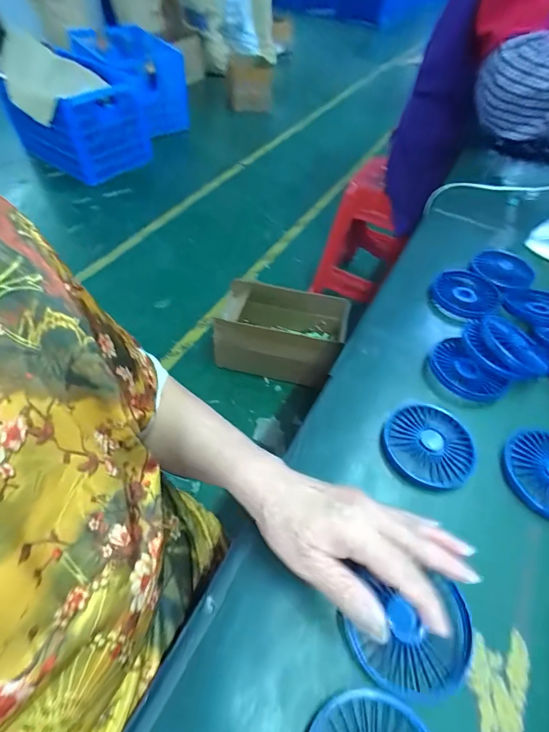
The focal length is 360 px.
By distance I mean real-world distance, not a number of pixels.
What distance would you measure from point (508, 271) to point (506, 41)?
50.1cm

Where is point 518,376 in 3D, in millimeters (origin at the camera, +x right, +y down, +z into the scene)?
(273, 12, 407)

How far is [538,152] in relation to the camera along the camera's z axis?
82.9 cm

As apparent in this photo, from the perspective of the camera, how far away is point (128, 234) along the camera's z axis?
5.862ft

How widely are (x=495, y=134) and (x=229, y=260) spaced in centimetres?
112.2

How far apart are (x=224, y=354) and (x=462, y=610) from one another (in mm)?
1024

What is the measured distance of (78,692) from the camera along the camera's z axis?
0.609 feet

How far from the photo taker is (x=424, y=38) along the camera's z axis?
1.90 m

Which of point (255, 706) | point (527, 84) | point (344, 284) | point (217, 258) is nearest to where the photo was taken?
point (255, 706)

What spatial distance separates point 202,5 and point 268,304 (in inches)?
63.67

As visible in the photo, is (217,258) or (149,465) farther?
(217,258)

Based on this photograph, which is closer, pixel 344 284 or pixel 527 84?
pixel 527 84

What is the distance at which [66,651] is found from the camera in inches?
7.09

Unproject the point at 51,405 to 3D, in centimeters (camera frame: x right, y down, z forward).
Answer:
(-11.5, 2.0, 18.7)

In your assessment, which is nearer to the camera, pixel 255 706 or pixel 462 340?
pixel 255 706

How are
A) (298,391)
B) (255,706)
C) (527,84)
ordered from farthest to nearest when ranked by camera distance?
(298,391) → (527,84) → (255,706)

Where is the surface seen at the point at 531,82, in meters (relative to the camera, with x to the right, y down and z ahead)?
(0.474, -0.523, 0.671)

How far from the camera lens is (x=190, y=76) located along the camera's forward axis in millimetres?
1976

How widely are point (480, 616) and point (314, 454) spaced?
18.8 cm

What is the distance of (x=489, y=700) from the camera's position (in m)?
0.25

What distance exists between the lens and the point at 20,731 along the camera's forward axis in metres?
0.17

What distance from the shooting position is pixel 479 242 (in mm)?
576

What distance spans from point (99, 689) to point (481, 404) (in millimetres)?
397
